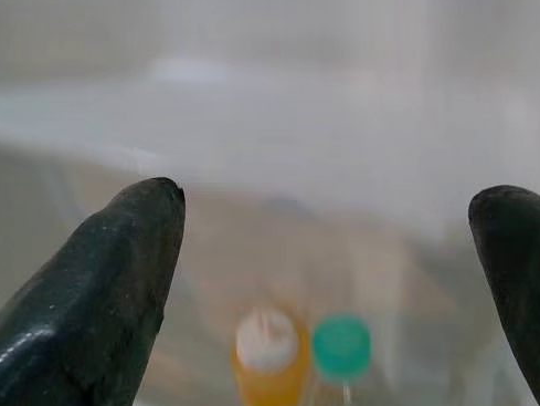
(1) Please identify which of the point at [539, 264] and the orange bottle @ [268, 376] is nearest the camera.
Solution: The point at [539, 264].
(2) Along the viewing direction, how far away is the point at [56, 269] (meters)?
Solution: 0.066 meters.
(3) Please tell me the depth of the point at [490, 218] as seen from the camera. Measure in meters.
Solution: 0.090 meters.
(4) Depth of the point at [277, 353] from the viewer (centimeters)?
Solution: 25.7 centimeters.
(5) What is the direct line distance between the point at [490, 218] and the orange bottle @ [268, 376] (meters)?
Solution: 0.203 meters.
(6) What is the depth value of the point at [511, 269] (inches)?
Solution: 3.2 inches.
